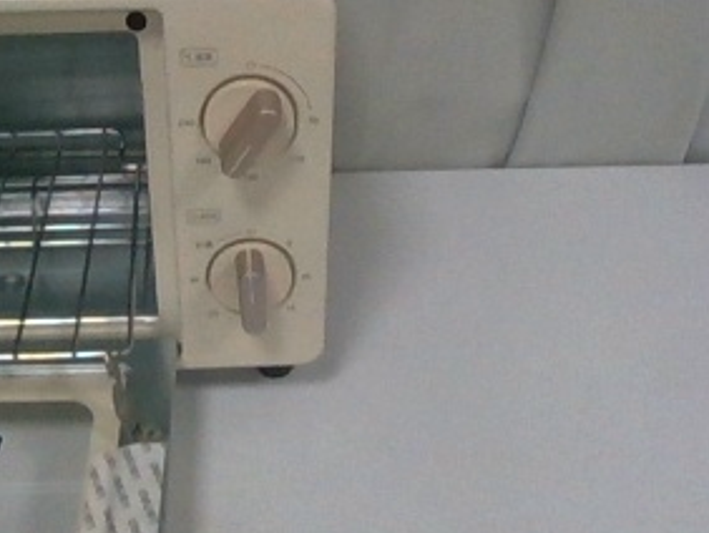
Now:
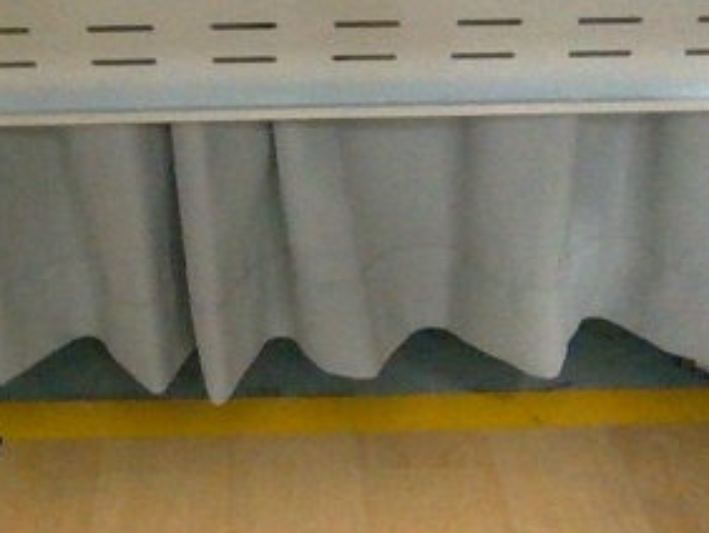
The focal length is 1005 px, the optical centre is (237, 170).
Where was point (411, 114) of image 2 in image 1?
hidden
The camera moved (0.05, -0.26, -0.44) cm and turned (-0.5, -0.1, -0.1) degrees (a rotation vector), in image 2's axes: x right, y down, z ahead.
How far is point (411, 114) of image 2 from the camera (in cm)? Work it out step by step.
Same point in image 1: hidden, so can't triangulate
Depth by eye ~ 82.7 cm
